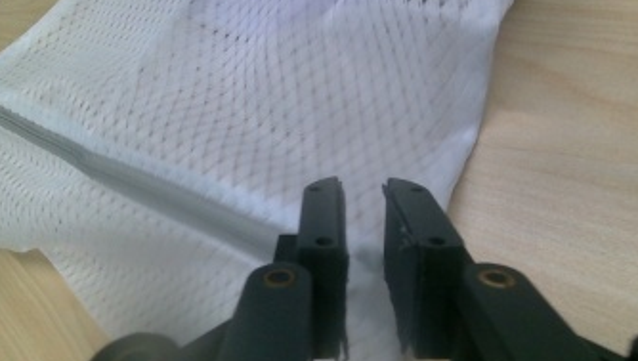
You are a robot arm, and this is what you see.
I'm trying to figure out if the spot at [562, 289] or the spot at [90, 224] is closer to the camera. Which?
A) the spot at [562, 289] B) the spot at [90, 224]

A)

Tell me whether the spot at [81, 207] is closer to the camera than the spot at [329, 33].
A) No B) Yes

A)

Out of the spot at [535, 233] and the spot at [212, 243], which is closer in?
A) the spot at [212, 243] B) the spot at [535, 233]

B)

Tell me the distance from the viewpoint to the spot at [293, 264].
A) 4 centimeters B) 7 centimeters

B)

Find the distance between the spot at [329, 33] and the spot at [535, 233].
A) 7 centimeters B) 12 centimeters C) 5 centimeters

B)

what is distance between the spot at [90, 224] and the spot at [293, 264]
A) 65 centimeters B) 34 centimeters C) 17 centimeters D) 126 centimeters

C)

